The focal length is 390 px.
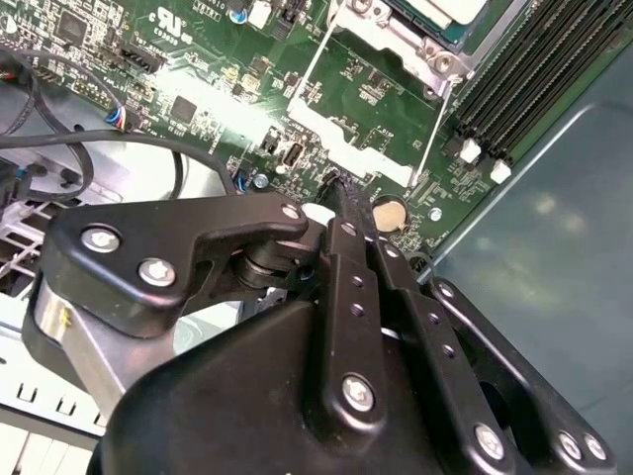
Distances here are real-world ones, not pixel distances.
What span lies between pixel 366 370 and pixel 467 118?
6.38 inches

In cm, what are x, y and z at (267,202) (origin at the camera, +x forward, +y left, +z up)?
(11.8, 1.4, 1.0)

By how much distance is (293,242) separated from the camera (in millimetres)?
115

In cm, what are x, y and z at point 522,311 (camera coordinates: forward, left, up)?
(16.3, -8.7, -3.2)

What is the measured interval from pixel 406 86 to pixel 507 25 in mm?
50

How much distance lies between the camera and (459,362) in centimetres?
8.6

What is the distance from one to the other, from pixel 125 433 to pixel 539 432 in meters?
0.086

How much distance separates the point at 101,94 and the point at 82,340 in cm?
16.7

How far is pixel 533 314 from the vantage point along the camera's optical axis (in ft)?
0.518

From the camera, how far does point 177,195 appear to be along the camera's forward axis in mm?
228

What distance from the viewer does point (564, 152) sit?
18.5 centimetres

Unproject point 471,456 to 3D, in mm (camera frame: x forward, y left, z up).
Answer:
(64, -26, -36)

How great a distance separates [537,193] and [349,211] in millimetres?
103

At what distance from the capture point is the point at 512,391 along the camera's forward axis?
0.331ft

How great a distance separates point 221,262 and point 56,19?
0.160 m

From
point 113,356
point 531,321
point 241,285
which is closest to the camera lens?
point 113,356

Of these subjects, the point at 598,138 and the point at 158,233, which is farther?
the point at 598,138

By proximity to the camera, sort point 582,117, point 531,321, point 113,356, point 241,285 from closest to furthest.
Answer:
point 113,356 < point 241,285 < point 531,321 < point 582,117

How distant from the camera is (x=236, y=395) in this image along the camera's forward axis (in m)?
0.062

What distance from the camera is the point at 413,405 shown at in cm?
7.9

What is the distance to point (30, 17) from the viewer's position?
178 millimetres

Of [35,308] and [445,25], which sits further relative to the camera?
[445,25]

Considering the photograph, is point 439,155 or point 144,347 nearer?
point 144,347
